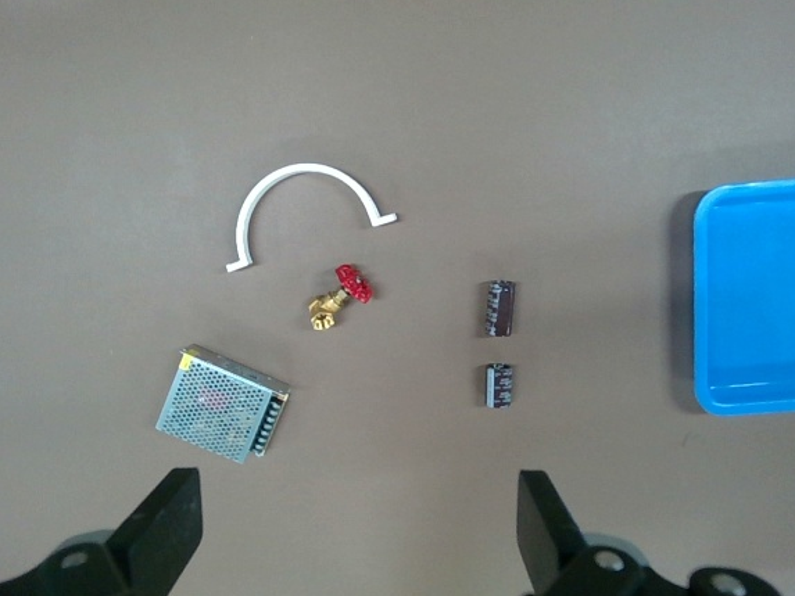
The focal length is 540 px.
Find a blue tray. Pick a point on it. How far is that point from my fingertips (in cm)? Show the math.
Where the fingertips would meet: at (359, 500), depth ≈ 16.4 cm
Blue tray: at (763, 234), depth ≈ 61.8 cm
Ahead = object depth − fingertip depth = 61.8 − 16.4 = 45.4 cm
Right of the fingertips ≈ 44.0 cm
Down from the fingertips ≈ -13.4 cm
Total distance = √(ahead² + right² + down²) = √(45.4² + 44.0² + (-13.4)²) = 64.6 cm
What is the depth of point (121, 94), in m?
0.60
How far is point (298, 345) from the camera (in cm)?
64.4
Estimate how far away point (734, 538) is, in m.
0.67
